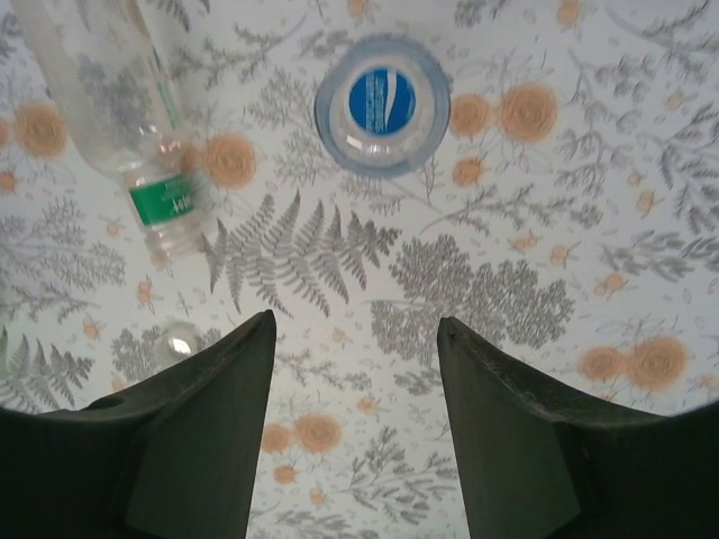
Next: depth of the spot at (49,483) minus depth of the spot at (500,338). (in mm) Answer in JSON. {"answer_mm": -303}
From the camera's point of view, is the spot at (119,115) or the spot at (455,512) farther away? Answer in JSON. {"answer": "spot at (455,512)"}
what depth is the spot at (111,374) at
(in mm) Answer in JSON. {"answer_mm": 384}
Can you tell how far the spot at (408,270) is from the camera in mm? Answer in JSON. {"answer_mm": 340}
